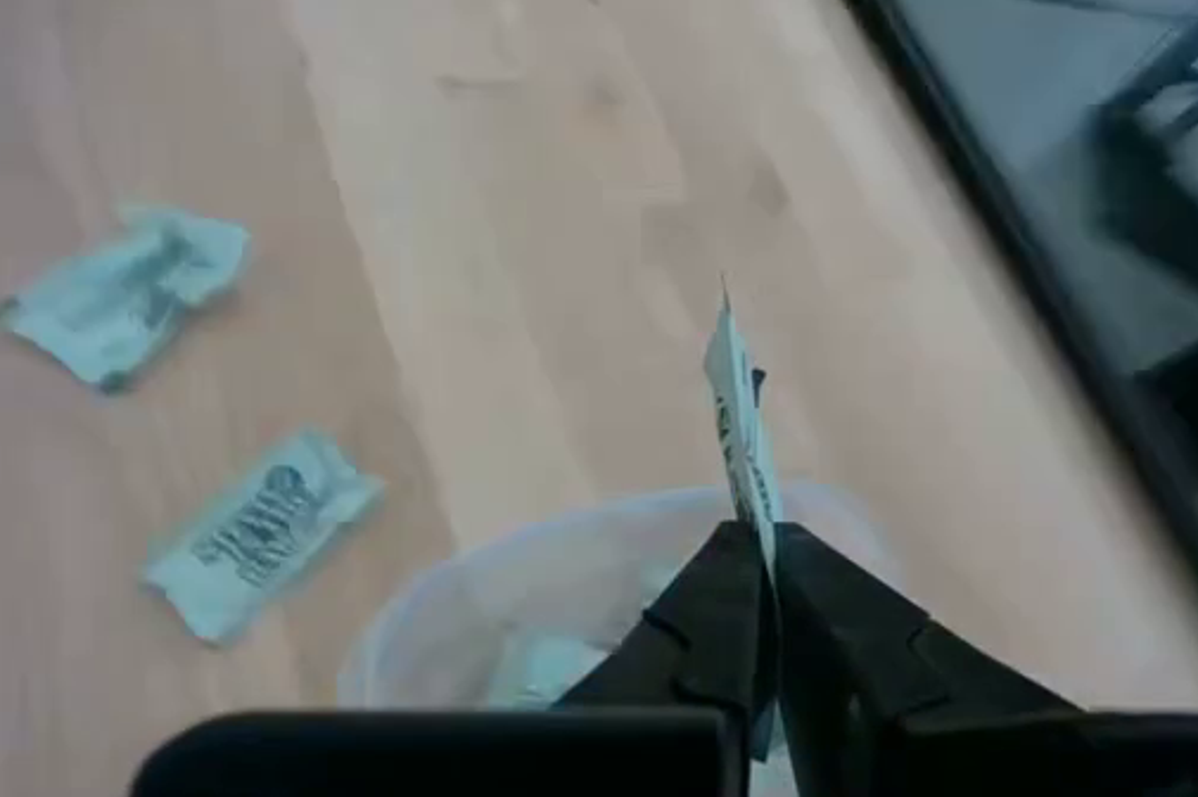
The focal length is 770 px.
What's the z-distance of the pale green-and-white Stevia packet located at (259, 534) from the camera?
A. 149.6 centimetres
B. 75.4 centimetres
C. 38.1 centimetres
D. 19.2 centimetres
D

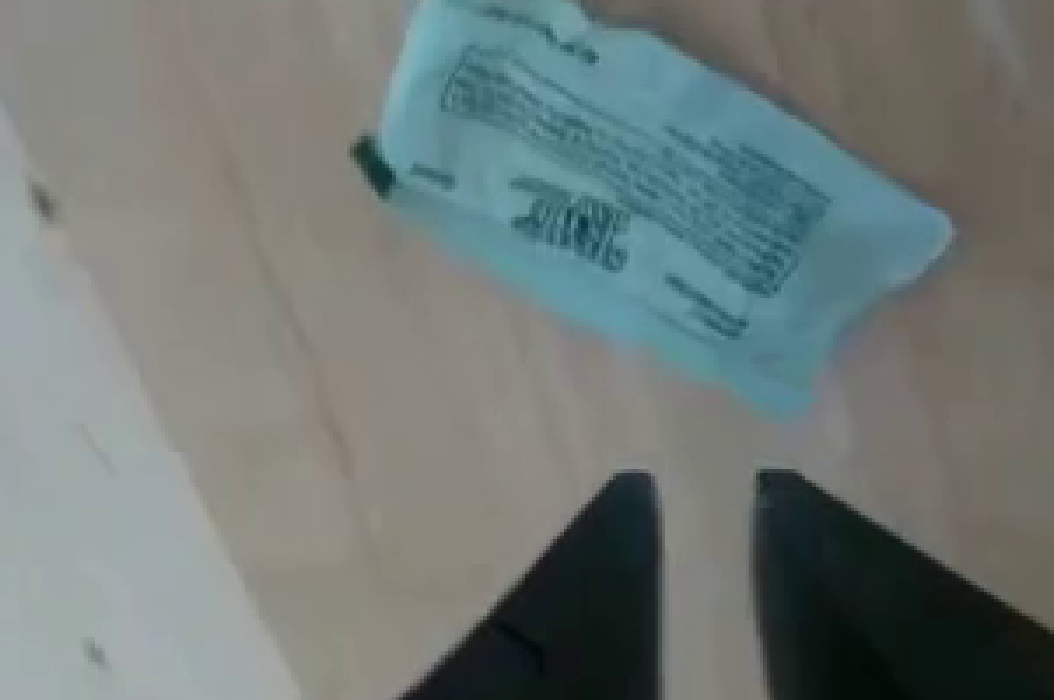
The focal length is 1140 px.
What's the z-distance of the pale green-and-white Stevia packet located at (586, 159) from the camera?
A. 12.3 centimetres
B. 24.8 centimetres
A

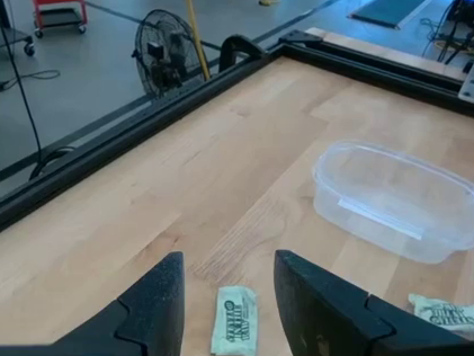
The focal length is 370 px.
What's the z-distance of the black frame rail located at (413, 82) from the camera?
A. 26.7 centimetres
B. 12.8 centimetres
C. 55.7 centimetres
C

